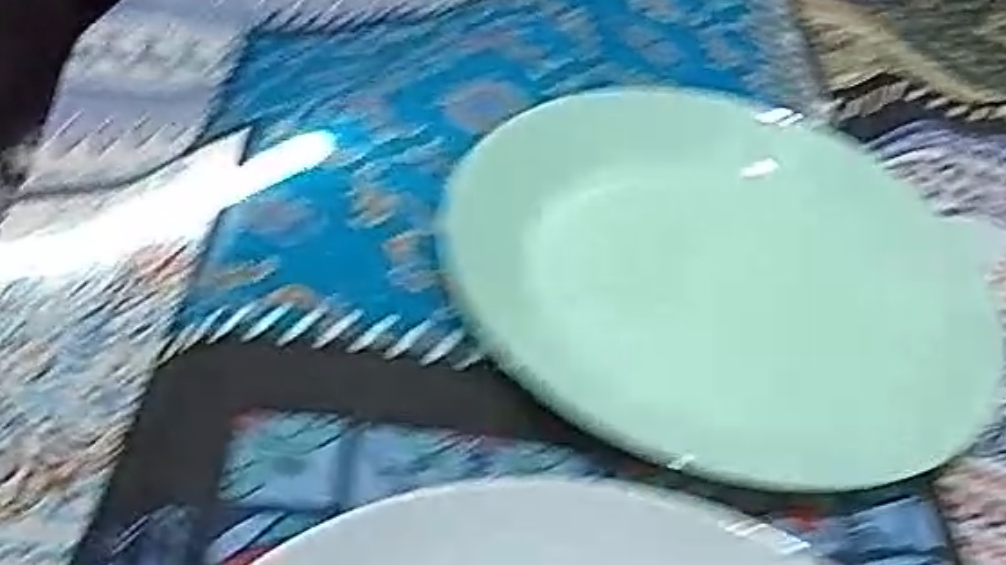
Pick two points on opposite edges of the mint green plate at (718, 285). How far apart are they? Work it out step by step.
True span: about 17.6 cm
Opposite edges: (443, 208), (1002, 370)
Span in the image = sqrt((1002 - 443)^2 + (370 - 208)^2) = 582 px
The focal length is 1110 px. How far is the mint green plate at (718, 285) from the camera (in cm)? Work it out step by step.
Depth = focal length * true span / span in the image = 1110 * 17.6 / 582 = 33.6 cm
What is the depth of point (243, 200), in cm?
35.5
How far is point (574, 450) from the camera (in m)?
0.285
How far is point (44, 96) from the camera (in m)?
0.484
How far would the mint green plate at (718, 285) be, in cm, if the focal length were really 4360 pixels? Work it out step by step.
Depth = focal length * true span / span in the image = 4360 * 17.6 / 582 = 131.8 cm
